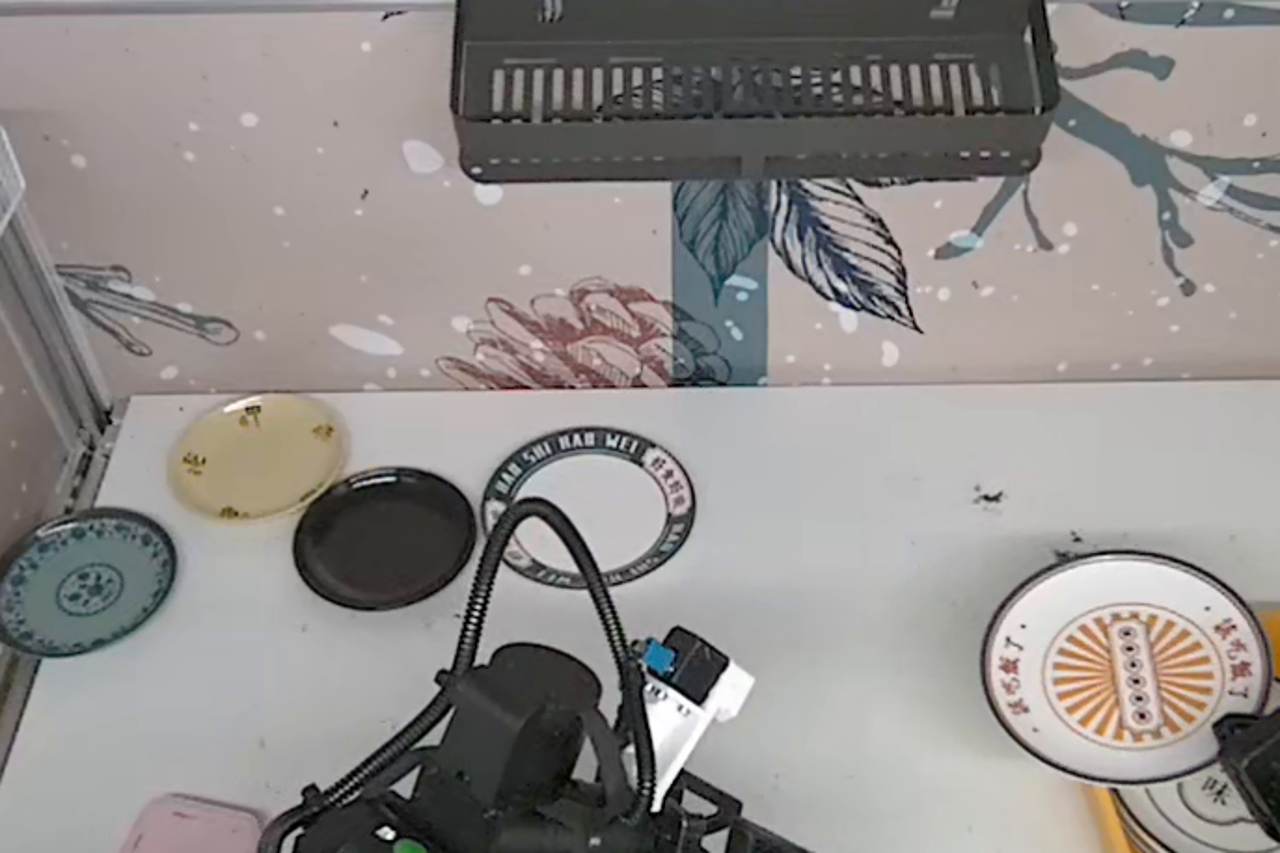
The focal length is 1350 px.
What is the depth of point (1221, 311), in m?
1.206
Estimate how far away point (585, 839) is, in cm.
67.8
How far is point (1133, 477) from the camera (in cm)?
117.7
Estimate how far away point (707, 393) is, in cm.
125.3
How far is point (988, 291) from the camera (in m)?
1.201
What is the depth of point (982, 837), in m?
0.959
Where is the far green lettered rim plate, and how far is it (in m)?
(667, 475), 1.159 m
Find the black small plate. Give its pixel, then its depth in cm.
(390, 537), 110.1 cm
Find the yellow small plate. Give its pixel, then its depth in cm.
(284, 453), 118.5 cm
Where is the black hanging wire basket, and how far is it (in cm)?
(953, 77), 95.0 cm
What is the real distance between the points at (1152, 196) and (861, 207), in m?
0.239
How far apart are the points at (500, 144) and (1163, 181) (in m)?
0.552
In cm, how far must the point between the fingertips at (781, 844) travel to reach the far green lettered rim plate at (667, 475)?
45.2
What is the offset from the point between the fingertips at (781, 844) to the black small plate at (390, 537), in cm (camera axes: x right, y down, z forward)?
-29.0, -17.0, 33.2
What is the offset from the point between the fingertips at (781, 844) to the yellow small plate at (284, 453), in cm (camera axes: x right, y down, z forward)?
-40.0, -24.2, 41.6
